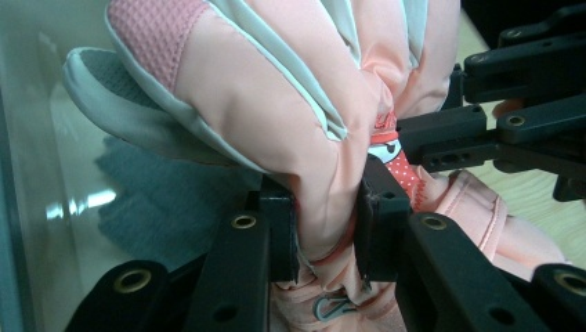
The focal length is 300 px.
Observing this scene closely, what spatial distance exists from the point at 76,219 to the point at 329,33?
6.50 inches

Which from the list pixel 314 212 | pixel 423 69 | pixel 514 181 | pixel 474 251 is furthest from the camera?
pixel 514 181

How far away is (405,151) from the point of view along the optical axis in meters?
0.119

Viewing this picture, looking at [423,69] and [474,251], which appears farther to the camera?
[423,69]

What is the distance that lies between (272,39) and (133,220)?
0.145 metres

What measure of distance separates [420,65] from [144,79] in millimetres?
93

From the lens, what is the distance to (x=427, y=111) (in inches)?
4.89

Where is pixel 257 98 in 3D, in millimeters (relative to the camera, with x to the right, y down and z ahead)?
(-8, -16, 69)

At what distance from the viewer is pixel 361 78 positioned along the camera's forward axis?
8.0cm

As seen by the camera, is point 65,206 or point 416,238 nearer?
point 416,238

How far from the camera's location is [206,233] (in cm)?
17.8

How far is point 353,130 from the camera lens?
3.12 inches

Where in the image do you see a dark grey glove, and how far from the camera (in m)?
[158, 208], 0.174 m

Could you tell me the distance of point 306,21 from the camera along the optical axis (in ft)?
0.231

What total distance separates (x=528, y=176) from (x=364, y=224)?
481 millimetres

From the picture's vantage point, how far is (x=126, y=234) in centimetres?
16.5

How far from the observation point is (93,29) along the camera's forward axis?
182 millimetres

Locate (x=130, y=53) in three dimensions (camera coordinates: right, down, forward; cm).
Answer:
(-3.5, -2.4, 6.4)
